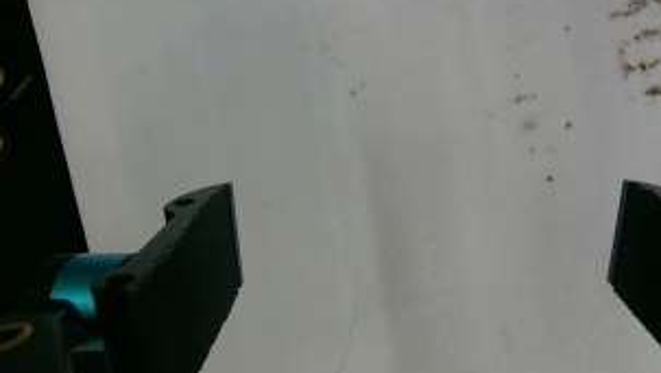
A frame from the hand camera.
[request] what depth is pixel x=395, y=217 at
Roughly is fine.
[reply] 186 millimetres
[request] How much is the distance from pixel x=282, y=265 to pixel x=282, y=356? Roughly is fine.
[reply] 37 millimetres
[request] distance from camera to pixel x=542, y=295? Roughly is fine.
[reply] 179 millimetres
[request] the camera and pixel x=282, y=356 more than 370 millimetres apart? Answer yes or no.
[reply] No
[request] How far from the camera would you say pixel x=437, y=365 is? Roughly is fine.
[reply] 186 millimetres
